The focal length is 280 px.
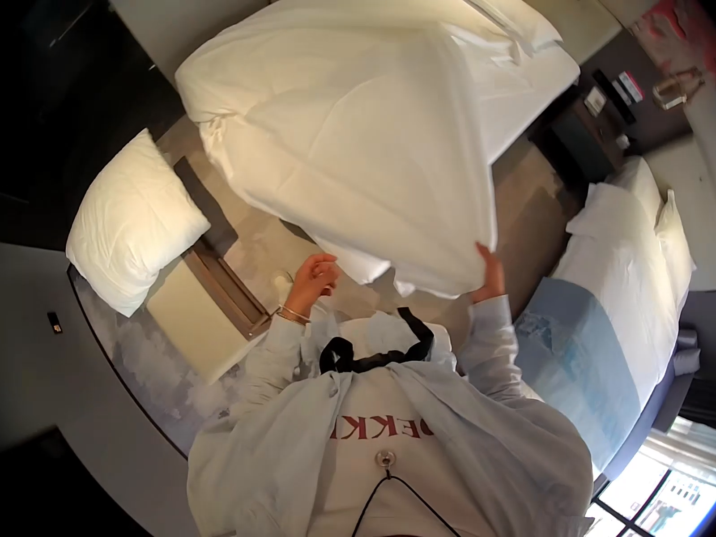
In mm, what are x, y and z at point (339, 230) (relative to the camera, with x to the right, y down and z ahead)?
(-41, -83, 601)

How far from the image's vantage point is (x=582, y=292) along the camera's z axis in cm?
86.8

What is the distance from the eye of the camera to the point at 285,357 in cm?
40.7

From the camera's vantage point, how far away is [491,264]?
45.0 centimetres

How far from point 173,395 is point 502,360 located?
1.737 meters

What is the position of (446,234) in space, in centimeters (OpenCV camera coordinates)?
(15.7, -6.0, 47.0)

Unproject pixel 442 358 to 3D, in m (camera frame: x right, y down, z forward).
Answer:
(0.157, 0.170, 0.480)

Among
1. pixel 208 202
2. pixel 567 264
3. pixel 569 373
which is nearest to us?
pixel 569 373

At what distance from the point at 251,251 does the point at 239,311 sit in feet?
1.395

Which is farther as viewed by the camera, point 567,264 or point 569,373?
point 567,264

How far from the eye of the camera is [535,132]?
4.773ft

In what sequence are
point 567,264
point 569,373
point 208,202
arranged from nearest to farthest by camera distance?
1. point 569,373
2. point 567,264
3. point 208,202

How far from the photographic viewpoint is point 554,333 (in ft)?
2.787

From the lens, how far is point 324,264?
0.506 meters

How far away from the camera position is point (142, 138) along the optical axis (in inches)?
32.62

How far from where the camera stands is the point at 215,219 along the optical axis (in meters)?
1.354

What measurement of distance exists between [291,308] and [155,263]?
812 mm

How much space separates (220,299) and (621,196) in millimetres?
2079

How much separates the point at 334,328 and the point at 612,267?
1225mm

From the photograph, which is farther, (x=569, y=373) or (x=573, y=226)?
(x=573, y=226)

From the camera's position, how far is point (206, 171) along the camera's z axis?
136.7 cm

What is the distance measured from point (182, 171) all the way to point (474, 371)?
1.745 m
